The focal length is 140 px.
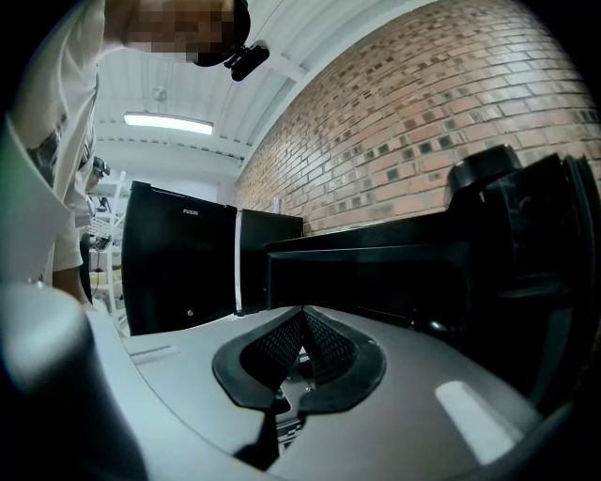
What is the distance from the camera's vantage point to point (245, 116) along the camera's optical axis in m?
1.638

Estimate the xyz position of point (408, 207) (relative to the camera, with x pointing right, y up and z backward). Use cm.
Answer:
(35.6, 10.2, -40.6)

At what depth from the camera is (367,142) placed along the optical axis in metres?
0.520

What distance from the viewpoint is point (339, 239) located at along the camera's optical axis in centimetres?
15.0

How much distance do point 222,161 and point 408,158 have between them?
3.153 metres

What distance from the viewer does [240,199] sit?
2246mm

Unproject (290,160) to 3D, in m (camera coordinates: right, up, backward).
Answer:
(-0.088, 0.601, -1.020)

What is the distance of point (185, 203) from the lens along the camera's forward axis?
15.64 inches

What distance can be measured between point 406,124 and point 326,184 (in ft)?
1.489

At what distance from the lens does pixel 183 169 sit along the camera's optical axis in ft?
6.941

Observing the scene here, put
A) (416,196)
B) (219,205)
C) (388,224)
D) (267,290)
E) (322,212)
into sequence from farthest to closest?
1. (322,212)
2. (219,205)
3. (416,196)
4. (267,290)
5. (388,224)

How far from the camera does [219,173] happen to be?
248.2 centimetres

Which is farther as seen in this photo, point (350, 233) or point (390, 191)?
point (390, 191)

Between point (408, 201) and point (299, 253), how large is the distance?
0.434m

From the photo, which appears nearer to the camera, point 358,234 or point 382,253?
point 382,253

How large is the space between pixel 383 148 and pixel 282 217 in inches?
22.23

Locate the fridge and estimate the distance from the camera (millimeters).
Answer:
(186,258), 398 millimeters

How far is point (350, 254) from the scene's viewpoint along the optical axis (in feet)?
0.450
